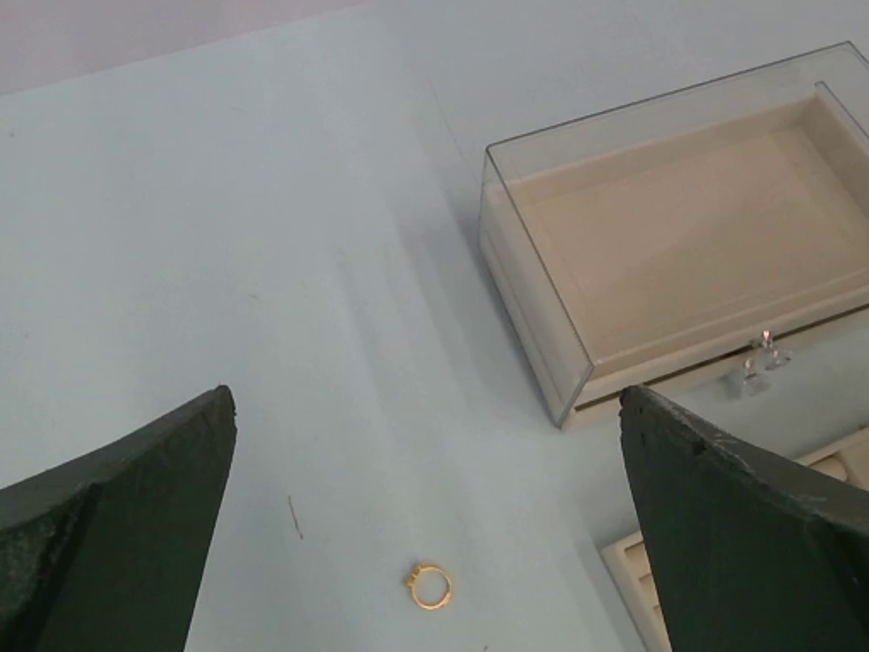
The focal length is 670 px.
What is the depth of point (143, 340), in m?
0.419
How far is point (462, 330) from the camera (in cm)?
42.2
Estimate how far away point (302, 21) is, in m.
0.538
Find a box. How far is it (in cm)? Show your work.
Position in the image: (778, 199)
Edges: (684, 91), (765, 330)
Apparent size = √((765 - 684)² + (330 - 91)²) = 252 px
Real size ≈ 14.5 cm
Depth = focal length · real size / apparent size = 670 · 14.5 / 252 = 38.6 cm
